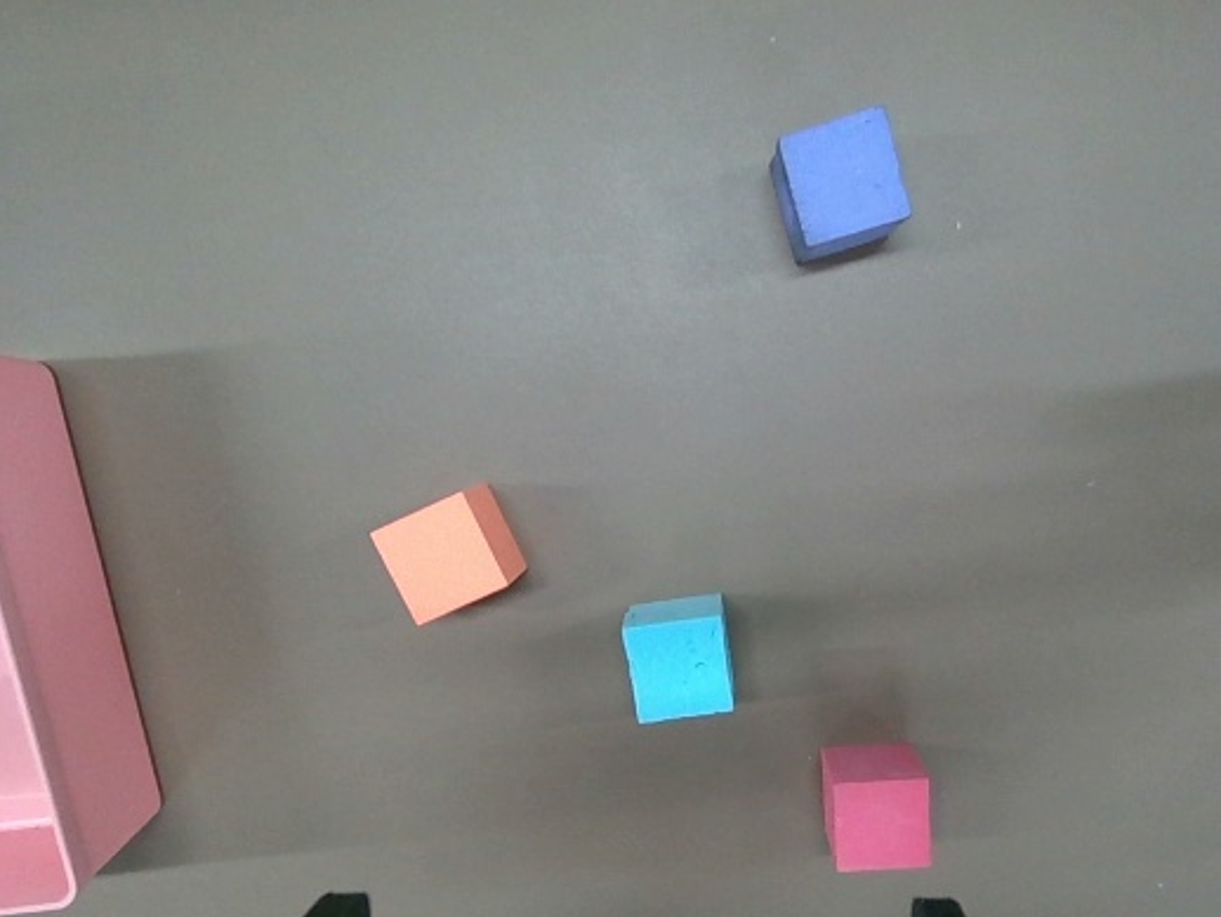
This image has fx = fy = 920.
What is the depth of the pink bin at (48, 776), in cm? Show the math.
Actual size ≈ 31.7 cm
Edge pixels: (50, 373), (50, 906)
Size in pixels = 906 - 373 = 533 px
Depth = focal length · actual size / size in pixels = 920 · 31.7 / 533 = 54.7 cm
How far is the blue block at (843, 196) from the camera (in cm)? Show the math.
Actual size ≈ 6.5 cm
Edge pixels: (822, 124), (858, 246)
Size in pixels = √((858 - 822)² + (246 - 124)²) = 127 px
Depth = focal length · actual size / size in pixels = 920 · 6.5 / 127 = 47.1 cm
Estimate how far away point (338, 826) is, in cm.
62.0
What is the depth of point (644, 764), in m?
0.611
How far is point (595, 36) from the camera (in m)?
0.523
